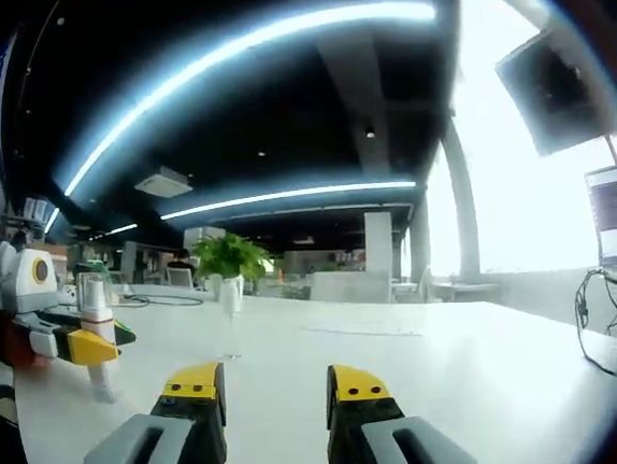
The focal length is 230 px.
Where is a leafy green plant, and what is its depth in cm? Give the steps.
Location: (228, 255)
Edge pixels: (197, 256), (267, 256)
Span in pixels = 267 - 197 = 70 px
Actual span ≈ 30.8 cm
Depth = focal length · actual span / span in pixels = 230 · 30.8 / 70 = 101.2 cm
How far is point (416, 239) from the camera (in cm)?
438.2
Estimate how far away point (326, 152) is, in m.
3.08
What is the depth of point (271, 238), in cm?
560.9
